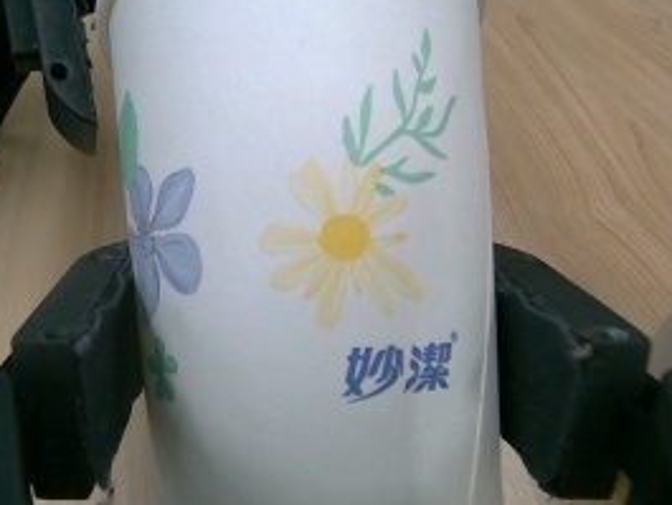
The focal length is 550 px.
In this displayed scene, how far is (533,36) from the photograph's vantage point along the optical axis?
1.150ft

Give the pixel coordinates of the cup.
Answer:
(305,239)

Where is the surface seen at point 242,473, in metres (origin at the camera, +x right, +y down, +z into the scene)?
(-0.012, 0.029, 0.071)

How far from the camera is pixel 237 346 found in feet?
0.23

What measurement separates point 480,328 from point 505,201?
19.9 centimetres

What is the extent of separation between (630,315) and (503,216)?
6.5cm

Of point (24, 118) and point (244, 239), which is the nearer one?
point (244, 239)

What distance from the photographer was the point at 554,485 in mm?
76

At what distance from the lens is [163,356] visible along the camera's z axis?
0.246 ft

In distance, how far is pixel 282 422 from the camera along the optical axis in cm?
7.0

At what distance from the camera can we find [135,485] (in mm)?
191

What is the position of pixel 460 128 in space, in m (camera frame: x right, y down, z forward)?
(0.016, -0.017, 0.076)

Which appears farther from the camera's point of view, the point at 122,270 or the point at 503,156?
the point at 503,156

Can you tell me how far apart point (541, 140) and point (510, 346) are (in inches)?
9.11

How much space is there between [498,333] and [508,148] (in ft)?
0.73

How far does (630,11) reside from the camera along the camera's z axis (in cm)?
35.8

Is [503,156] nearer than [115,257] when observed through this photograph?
No

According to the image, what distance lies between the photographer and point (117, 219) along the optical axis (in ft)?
0.92
